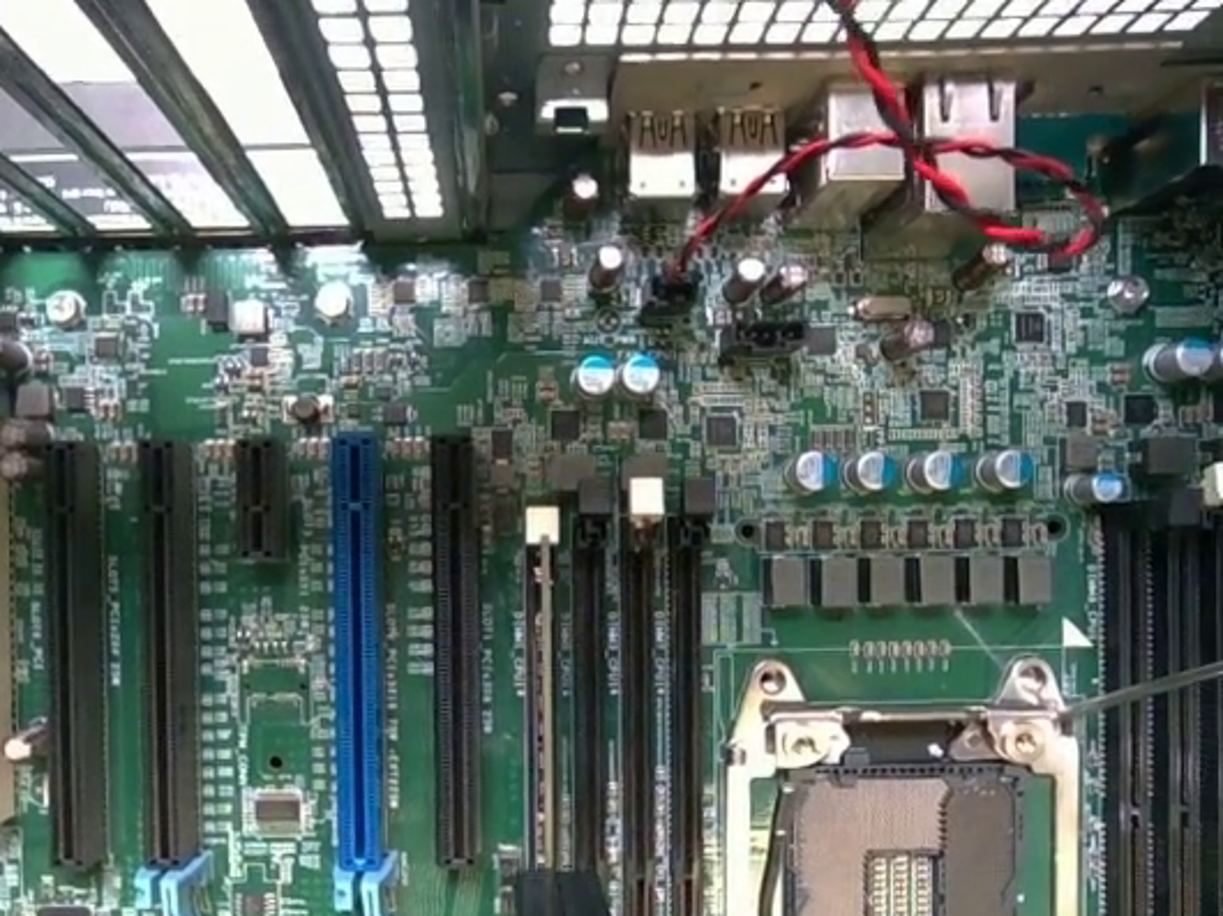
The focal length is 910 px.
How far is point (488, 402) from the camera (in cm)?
19.6
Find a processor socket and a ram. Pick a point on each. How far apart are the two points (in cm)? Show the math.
Processor socket: pixel (898, 861), depth ≈ 19.5 cm
Ram: pixel (543, 688), depth ≈ 19.5 cm
Offset across the image ≈ 8.6 cm
Depth offset = 19.5 - 19.5 = 0.0 cm
Straight-line distance = sqrt(offset across the image^2 + depth offset^2) = sqrt(8.6^2 + 0.0^2) = 8.6 cm
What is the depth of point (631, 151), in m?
0.179
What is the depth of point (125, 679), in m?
0.197
